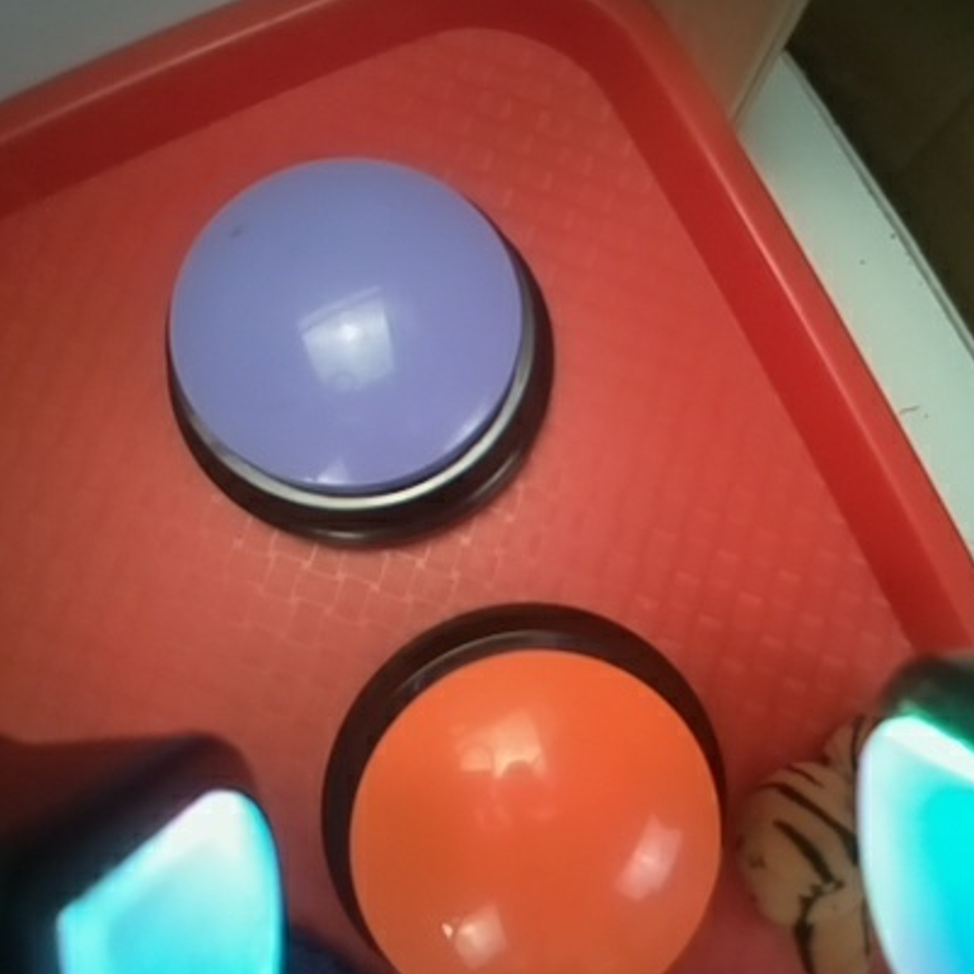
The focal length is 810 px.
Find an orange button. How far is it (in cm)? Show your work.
Location: (535, 836)
Edges: (350, 840), (720, 840)
Size in the image = 720 - 350 = 370 px
Physical size ~ 6.9 cm
Depth = focal length * physical size / size in the image = 810 * 6.9 / 370 = 15.1 cm
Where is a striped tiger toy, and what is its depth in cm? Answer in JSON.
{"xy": [807, 870], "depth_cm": 16.3}
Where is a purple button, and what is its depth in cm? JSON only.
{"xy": [348, 333], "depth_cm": 15.5}
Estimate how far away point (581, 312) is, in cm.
19.8
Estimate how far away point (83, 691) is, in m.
0.172
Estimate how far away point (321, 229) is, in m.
0.158
